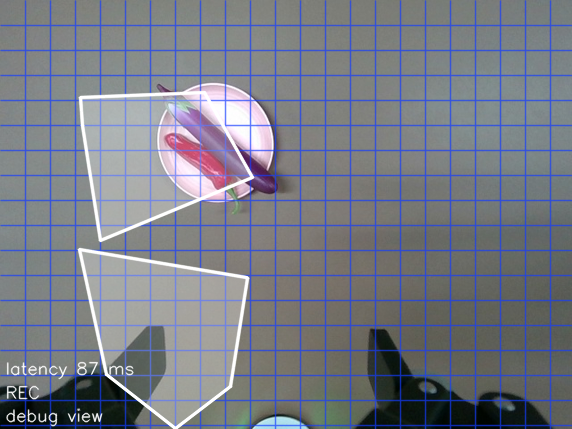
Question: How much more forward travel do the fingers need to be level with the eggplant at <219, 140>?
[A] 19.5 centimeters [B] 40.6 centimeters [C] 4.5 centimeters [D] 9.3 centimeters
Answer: B

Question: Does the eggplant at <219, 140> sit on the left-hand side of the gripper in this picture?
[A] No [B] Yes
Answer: B

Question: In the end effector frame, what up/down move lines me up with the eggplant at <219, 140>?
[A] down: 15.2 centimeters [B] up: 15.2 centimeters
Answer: B

